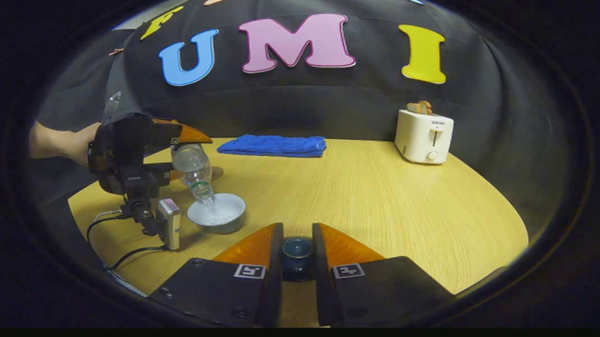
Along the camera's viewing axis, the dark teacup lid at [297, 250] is 0.110 metres out.
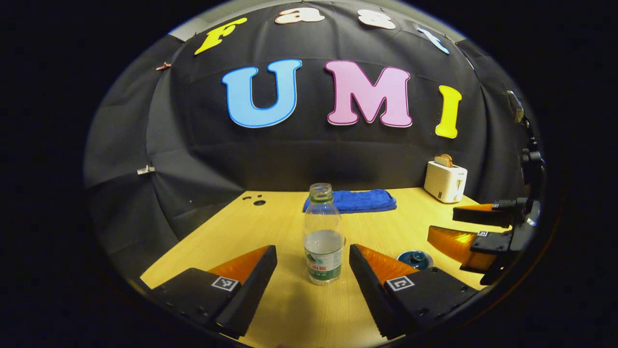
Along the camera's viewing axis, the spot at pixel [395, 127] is 0.525 metres out.
